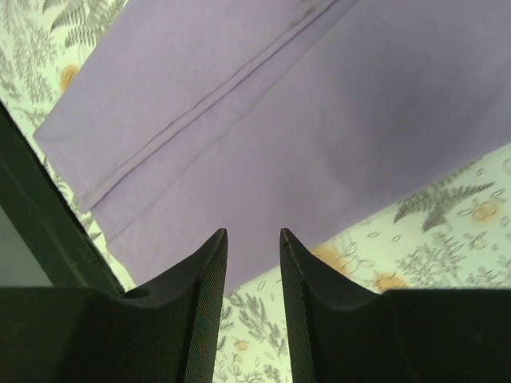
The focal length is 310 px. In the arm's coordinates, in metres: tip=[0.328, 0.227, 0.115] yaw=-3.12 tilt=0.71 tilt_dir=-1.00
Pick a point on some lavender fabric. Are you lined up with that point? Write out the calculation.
Lavender fabric: at (387, 93)
Going straight down, the gripper lands at: (308, 187)
Error right in the picture ≈ 0.048 m
Error up in the picture ≈ 0.066 m
Picture right, in the arm's axes = (cos(yaw), sin(yaw)) = (cos(-3.12), sin(-3.12)) = (-1.000, -0.022)
Picture up, in the arm's axes = (-sin(yaw), cos(yaw)) = (0.022, -1.000)
Move = error right × picture right + error up × picture up = 0.048 × (-1.000, -0.022) + 0.066 × (0.022, -1.000) = (-0.047, -0.067) m
Target = tip + move = (0.328, 0.227) + (-0.047, -0.067) = (0.281, 0.160) m
Distance to move = √((-0.047)² + (-0.067)²) = 0.082 m
Lined up (within 0.02 m)? 0.082 ≥ 0.02, so no
